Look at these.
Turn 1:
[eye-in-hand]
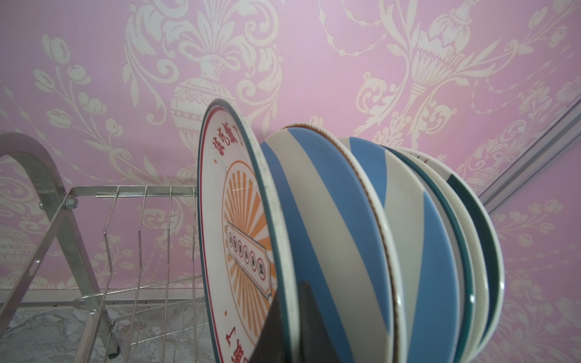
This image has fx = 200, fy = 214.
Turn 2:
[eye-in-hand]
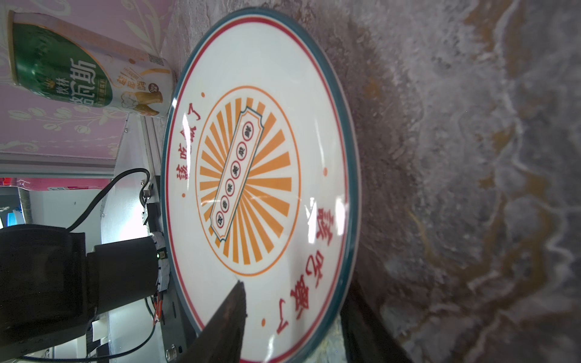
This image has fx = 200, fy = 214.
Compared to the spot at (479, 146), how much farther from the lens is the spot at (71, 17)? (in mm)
209 millimetres
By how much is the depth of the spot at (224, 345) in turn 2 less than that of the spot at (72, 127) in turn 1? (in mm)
185 millimetres
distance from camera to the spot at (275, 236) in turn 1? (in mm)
67 millimetres
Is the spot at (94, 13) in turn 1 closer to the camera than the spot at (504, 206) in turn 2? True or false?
false
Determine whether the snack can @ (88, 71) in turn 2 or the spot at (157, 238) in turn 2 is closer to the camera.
the snack can @ (88, 71) in turn 2
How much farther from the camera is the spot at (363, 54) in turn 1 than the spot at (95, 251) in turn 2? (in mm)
59 millimetres
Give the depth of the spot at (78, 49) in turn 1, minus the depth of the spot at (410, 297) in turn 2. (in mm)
131 millimetres
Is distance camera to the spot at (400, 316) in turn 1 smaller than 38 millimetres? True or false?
false
